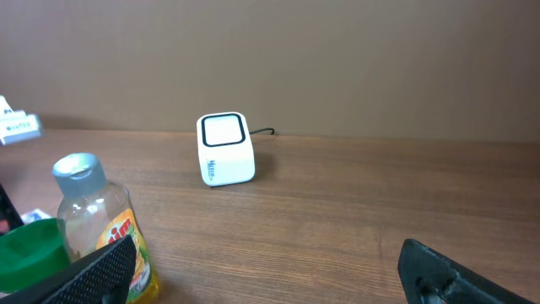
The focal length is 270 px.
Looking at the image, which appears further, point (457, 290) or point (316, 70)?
point (316, 70)

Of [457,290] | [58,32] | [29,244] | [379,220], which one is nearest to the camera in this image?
[457,290]

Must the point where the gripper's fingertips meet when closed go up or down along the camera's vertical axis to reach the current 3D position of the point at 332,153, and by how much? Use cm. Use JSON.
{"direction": "up", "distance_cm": 3.1}

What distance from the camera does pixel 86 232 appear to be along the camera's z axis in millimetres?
213

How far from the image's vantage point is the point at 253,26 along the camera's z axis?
0.539 m

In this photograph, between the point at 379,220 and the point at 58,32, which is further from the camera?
the point at 58,32

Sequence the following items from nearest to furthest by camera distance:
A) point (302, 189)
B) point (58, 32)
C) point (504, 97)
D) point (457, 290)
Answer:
point (457, 290) < point (302, 189) < point (504, 97) < point (58, 32)

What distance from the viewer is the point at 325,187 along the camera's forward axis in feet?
1.453

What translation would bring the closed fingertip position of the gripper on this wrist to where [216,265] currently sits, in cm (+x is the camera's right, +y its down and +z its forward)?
(-5.8, 9.6, 21.9)

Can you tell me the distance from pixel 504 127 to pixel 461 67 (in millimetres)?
158

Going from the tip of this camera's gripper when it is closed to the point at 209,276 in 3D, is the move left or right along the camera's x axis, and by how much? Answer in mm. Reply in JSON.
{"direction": "left", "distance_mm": 63}

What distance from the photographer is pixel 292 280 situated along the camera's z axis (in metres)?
0.291

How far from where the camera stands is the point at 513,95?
511 millimetres

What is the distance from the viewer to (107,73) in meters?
0.647

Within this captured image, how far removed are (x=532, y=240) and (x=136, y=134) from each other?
75.1cm

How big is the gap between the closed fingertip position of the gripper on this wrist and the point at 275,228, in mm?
277

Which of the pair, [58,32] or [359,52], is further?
[58,32]

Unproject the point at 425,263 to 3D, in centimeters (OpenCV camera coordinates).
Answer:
(4.6, 3.3, 7.9)

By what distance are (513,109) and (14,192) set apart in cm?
92.7

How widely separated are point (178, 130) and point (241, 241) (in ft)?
1.384

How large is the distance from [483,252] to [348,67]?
376 mm

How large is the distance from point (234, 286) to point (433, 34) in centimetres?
52.7

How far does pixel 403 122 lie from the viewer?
1.882ft

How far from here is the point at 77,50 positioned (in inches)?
24.87

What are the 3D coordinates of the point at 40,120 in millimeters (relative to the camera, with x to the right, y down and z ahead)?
(-627, -86, 750)

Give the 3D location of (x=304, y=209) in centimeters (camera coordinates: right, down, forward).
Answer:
(5.3, 8.4, 39.5)

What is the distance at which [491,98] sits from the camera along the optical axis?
521 millimetres
